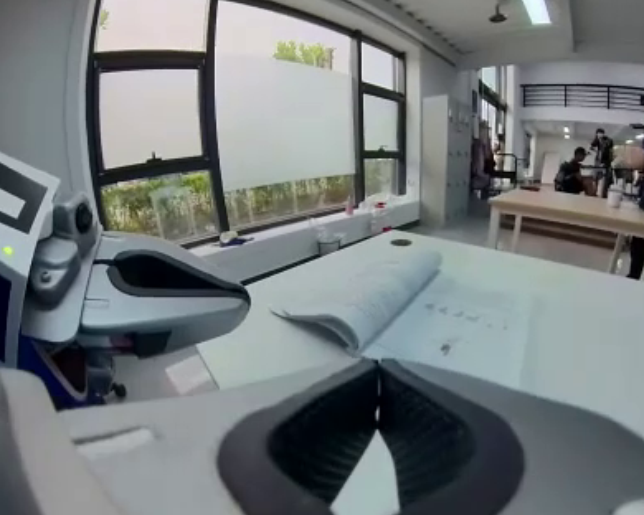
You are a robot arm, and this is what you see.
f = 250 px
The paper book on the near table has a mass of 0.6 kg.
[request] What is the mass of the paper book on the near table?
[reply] The paper book on the near table has a mass of 0.6 kg.
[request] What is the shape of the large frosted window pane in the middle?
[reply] Rectangular
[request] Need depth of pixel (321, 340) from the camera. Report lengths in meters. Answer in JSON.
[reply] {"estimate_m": 0.32}
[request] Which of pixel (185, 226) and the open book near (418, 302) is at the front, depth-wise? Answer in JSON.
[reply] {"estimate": "open book near (418, 302)"}
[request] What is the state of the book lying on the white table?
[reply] Open
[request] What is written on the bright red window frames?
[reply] The window frames are black rather than red, and no writing is visible on them.
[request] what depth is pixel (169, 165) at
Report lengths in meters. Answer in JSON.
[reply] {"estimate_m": 1.86}
